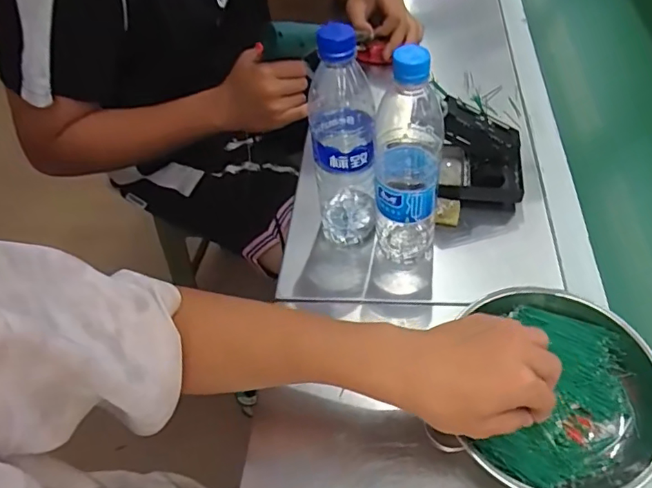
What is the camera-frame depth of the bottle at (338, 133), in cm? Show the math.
Opposite edges: (342, 22), (341, 244)
True size parallel to the image plane ≈ 22.0 cm
Size in the image = √((342 − 341)² + (244 − 22)²) = 222 px
Focal length ≈ 510 px
Depth = focal length × true size ÷ size in the image = 510 × 22.0 ÷ 222 = 50.5 cm
